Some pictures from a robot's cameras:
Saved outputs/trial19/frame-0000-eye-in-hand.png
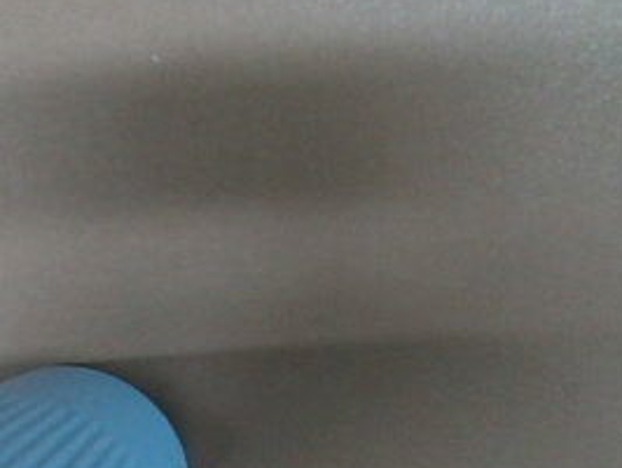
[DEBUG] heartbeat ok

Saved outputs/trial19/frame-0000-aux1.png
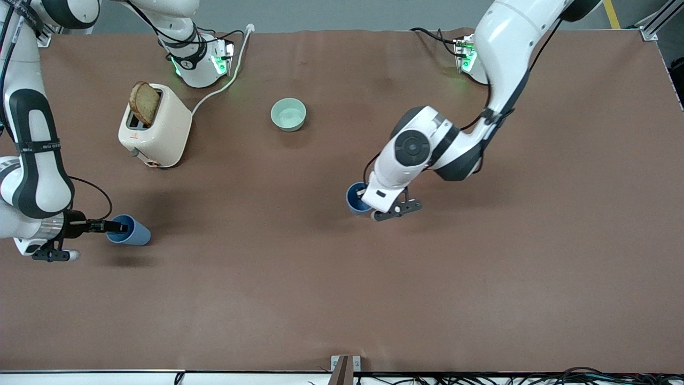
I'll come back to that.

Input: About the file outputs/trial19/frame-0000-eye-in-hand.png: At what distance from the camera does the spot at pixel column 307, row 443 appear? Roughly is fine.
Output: 207 mm
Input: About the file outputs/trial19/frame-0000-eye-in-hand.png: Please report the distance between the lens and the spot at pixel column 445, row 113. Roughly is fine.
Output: 190 mm
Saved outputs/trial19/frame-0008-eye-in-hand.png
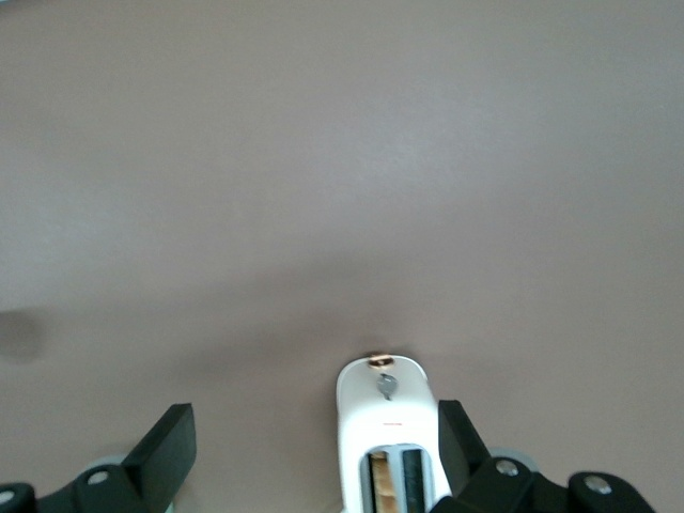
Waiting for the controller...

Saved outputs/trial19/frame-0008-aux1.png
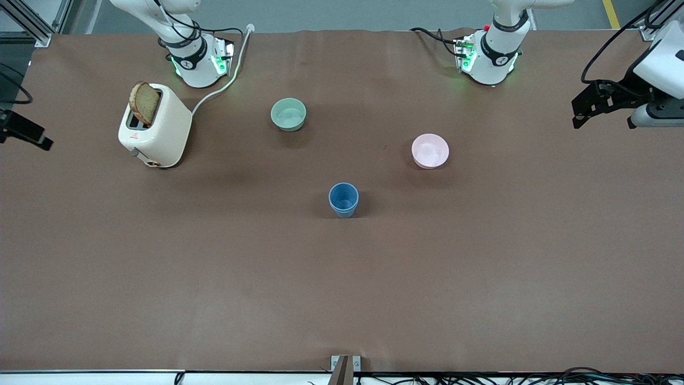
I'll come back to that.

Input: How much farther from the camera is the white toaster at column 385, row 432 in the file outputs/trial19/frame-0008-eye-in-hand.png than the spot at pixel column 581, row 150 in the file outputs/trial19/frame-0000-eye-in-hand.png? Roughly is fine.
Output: 288 mm
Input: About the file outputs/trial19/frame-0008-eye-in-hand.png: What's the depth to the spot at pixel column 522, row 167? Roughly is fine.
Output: 599 mm
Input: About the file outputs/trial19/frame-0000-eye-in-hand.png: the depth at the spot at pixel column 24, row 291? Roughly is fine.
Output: 208 mm
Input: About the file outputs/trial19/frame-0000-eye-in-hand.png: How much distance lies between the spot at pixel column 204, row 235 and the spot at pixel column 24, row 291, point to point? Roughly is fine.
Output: 46 mm
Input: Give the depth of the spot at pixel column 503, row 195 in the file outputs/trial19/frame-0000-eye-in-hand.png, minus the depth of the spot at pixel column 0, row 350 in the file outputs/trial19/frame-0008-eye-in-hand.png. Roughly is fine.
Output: -463 mm
